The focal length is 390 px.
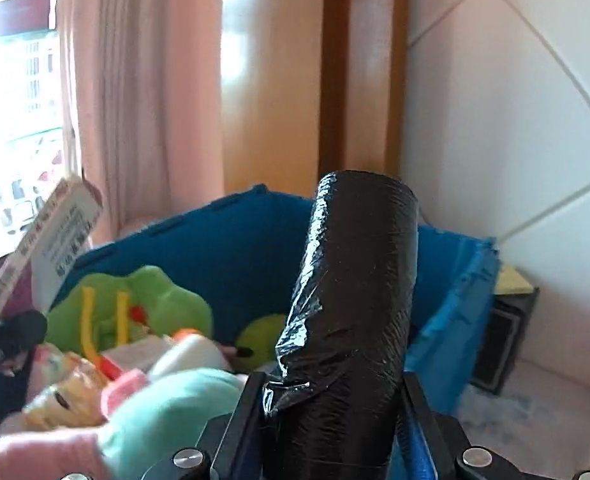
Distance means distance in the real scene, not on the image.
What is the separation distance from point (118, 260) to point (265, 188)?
286 mm

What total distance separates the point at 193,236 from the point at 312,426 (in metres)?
0.484

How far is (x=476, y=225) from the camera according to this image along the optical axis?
0.706 meters

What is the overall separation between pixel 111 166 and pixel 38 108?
0.453 metres

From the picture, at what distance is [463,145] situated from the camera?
683 millimetres

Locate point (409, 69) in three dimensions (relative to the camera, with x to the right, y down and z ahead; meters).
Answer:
(0.220, -0.347, 0.714)

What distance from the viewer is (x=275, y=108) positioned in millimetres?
769

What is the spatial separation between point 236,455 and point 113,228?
1257mm

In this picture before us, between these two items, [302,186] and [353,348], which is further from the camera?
[302,186]

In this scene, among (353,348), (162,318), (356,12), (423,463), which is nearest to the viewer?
(423,463)

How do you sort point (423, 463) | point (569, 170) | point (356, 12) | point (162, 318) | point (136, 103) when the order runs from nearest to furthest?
point (423, 463) → point (162, 318) → point (569, 170) → point (356, 12) → point (136, 103)

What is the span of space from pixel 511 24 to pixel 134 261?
71.6cm

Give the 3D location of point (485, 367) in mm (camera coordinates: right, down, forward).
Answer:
(329, 220, 598)

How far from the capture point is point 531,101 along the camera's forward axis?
0.567m

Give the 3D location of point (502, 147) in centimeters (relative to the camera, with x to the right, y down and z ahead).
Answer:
(37.2, -17.7, 62.9)

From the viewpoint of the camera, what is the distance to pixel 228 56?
0.797 m

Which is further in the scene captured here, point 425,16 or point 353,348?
point 425,16

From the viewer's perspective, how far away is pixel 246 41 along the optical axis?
0.753 metres

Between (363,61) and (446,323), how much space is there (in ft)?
1.791

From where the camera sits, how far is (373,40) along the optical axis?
63.7 centimetres

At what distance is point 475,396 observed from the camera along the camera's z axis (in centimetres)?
58.9

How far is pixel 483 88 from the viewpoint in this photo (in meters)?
0.622

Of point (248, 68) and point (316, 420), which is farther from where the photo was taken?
point (248, 68)
